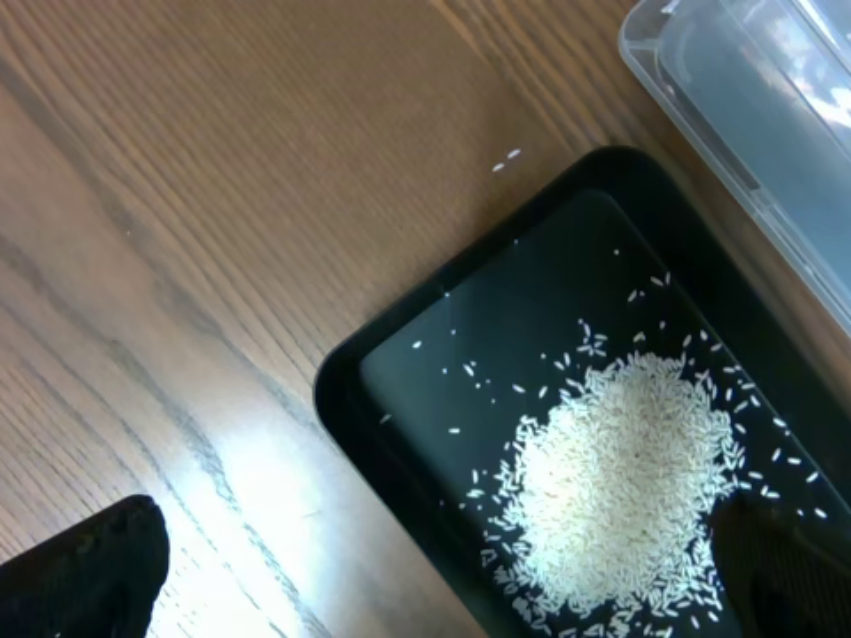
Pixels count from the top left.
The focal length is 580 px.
Estimate the left/right move needed to align the gripper with the black tray seen at <610, 231>.
1. 3.5 in to the right 2. 3.5 in to the left
1
Determine if the end effector, advanced 6.3 in along its pointing direction, would still be short of the black tray seen at <610, 231>.
1. No 2. Yes
2
